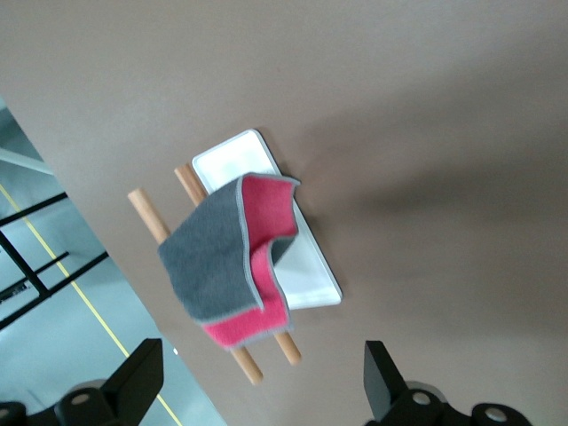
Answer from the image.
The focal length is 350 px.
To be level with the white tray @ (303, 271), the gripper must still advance 27.5 centimetres.
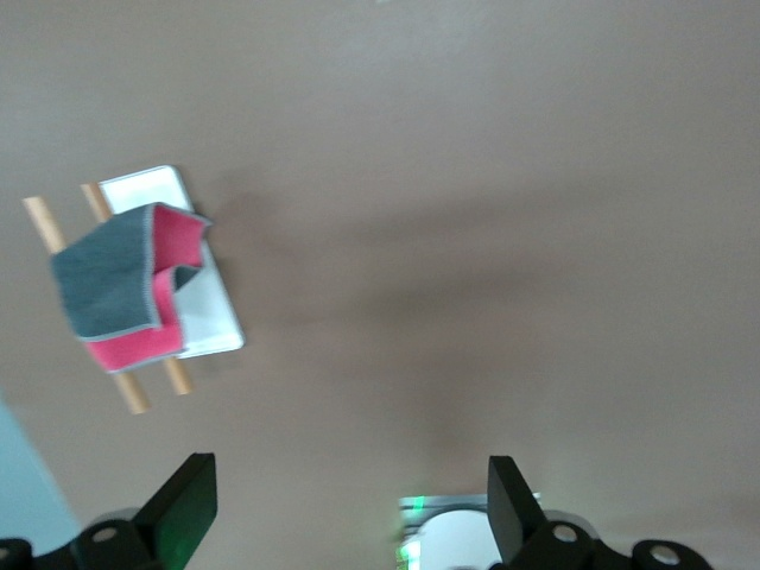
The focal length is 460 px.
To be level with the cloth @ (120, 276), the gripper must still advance 29.6 centimetres.
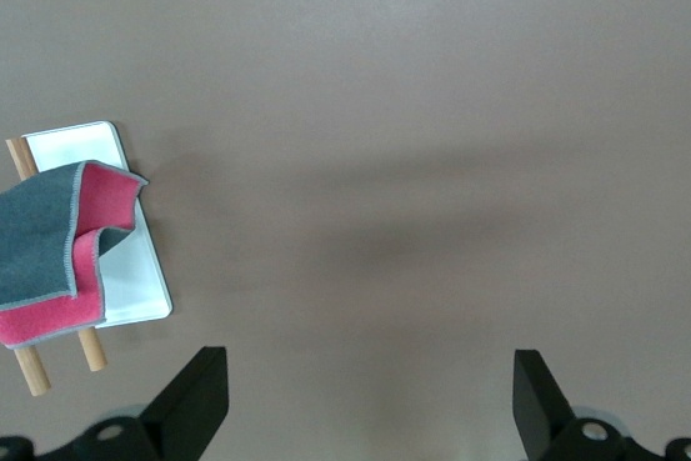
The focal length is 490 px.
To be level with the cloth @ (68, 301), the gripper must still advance 28.9 centimetres.
